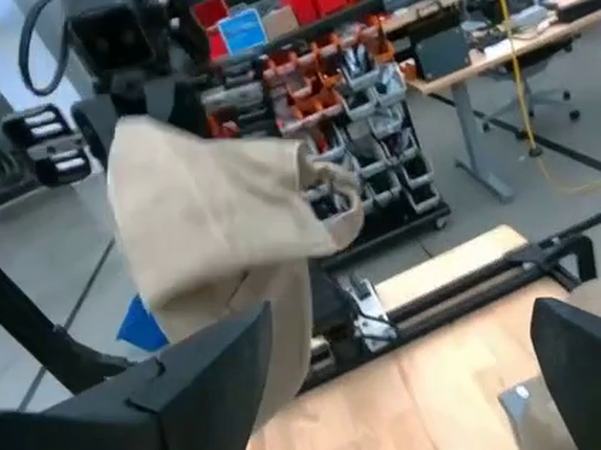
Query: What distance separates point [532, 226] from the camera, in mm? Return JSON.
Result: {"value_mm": 2231}
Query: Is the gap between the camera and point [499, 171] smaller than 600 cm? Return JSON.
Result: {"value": true}
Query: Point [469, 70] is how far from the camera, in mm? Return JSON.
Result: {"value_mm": 2254}
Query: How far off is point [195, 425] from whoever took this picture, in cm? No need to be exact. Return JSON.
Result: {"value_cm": 7}
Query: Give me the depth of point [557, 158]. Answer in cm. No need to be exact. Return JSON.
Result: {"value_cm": 264}
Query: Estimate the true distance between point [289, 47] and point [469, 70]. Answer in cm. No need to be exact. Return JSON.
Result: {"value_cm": 91}
